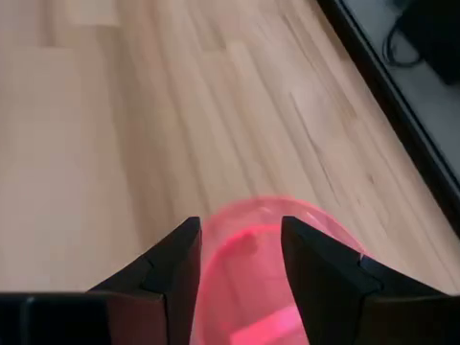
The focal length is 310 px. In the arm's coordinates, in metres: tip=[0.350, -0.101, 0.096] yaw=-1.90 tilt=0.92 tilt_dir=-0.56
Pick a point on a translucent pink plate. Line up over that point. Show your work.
Translucent pink plate: pixel (262, 243)
Spot straight below the gripper: (186, 283)
Gap right in the picture: about 0.053 m
Gap up in the picture: about 0.030 m
Picture right, in the arm's axes = (cos(yaw), sin(yaw)) = (cos(-1.90), sin(-1.90)) = (-0.323, -0.946)
Picture up, in the arm's axes = (-sin(yaw), cos(yaw)) = (0.946, -0.323)
Move = gap right * picture right + gap up * picture up = 0.053 * (-0.323, -0.946) + 0.030 * (0.946, -0.323) = (0.011, -0.060) m
Goal = tip + move = (0.350, -0.101) + (0.011, -0.060) = (0.361, -0.161) m
Distance to move = sqrt(0.011^2 + (-0.060)^2) = 0.061 m
Already lined up (within 0.02 m)? 0.061 >= 0.02, so no
